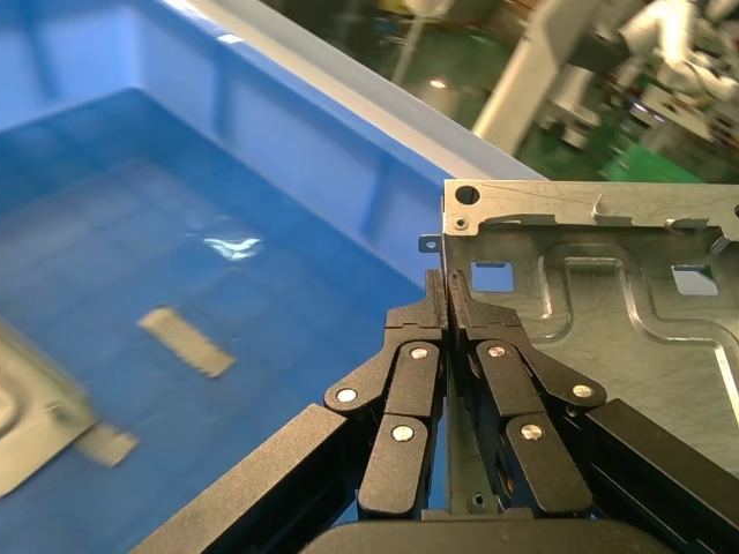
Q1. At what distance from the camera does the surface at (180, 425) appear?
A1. 8.5 inches

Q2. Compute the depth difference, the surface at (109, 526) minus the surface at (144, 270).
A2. -3.0 inches

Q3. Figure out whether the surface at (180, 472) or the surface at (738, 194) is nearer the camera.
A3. the surface at (738, 194)

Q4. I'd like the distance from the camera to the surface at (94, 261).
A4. 10.3 inches

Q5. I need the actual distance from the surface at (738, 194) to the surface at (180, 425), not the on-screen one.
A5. 9.2 inches

